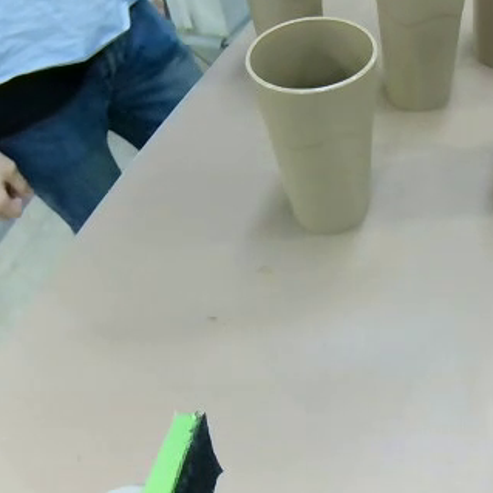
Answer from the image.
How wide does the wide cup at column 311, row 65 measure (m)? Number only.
0.073

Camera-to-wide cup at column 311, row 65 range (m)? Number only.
0.411

